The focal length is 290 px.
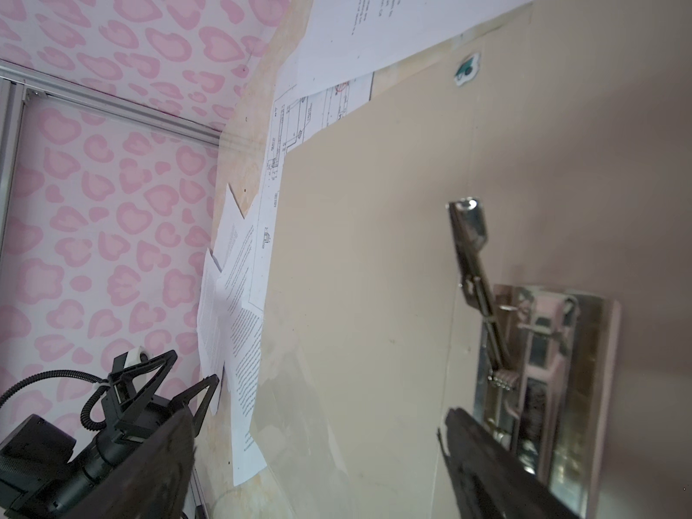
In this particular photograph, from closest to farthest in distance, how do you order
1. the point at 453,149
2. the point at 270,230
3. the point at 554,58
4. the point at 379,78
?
the point at 554,58 < the point at 453,149 < the point at 379,78 < the point at 270,230

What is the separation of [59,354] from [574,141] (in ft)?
2.78

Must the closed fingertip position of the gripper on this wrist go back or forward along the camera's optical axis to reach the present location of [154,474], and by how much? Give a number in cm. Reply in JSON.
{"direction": "back", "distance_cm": 2.6}

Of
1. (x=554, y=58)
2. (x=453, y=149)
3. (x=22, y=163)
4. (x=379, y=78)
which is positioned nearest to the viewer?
(x=554, y=58)

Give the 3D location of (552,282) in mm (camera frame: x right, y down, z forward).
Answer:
(73, 8, 112)

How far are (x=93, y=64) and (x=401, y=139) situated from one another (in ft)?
2.25

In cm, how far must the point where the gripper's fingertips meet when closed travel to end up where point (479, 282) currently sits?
6.9

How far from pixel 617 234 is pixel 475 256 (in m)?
0.05

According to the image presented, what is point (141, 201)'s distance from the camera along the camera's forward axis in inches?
25.68

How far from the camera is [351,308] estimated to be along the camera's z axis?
20.3 centimetres

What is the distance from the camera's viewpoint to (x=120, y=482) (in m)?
0.06

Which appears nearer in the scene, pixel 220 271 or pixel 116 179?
pixel 220 271

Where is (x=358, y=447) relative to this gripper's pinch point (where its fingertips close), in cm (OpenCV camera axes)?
(1.8, 6.1, 9.2)

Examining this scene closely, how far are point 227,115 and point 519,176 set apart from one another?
0.71 metres

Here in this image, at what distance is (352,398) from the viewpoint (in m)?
0.19

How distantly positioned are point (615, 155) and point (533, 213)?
2.7 centimetres

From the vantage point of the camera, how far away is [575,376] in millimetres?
103

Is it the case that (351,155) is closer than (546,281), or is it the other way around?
(546,281)

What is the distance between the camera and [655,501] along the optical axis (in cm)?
8.8

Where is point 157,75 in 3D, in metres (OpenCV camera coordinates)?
(-0.378, -0.344, 0.545)

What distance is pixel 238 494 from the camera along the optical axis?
35.3cm

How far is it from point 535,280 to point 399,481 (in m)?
0.12

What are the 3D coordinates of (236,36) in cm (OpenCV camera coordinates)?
(-18.1, -34.1, 46.2)

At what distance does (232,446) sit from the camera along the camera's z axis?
1.293 feet

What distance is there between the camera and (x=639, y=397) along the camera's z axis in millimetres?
93

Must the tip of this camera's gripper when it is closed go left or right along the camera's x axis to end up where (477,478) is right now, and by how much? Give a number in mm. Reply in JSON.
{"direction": "right", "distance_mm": 44}

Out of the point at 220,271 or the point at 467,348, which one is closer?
the point at 467,348
